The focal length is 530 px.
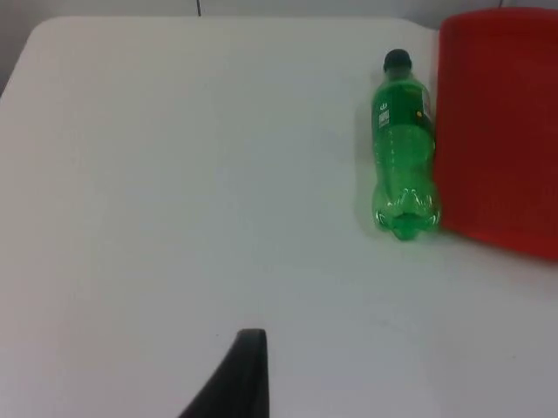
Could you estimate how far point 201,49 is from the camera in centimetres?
67.0

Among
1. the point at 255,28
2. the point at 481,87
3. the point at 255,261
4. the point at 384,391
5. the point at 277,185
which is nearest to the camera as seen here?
the point at 384,391

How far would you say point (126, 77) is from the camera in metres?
0.634

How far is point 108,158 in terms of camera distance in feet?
1.823

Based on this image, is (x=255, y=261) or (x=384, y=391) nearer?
(x=384, y=391)

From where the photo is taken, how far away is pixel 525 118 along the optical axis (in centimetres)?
59.8

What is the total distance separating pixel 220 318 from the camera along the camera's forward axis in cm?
44.8

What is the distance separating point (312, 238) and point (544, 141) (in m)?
0.281

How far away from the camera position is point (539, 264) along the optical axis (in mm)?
486

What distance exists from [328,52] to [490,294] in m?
0.361

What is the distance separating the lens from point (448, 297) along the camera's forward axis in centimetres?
46.4

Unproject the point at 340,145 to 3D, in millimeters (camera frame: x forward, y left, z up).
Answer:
(572, -62, 78)

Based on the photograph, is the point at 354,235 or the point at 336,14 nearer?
the point at 354,235

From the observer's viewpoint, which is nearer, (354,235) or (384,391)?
(384,391)

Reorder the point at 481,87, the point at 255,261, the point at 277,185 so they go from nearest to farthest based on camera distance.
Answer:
the point at 255,261
the point at 277,185
the point at 481,87

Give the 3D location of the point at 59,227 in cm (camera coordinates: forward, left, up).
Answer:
(50.2, 20.8, -0.9)

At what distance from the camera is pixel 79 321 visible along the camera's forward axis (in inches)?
17.55

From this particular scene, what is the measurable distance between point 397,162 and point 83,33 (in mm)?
446

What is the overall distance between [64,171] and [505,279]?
0.435 metres

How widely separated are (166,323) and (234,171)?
177 millimetres

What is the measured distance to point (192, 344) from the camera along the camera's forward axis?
43.4 centimetres

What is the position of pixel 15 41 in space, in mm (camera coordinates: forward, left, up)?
(737, 365, 242)

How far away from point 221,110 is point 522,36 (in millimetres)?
396
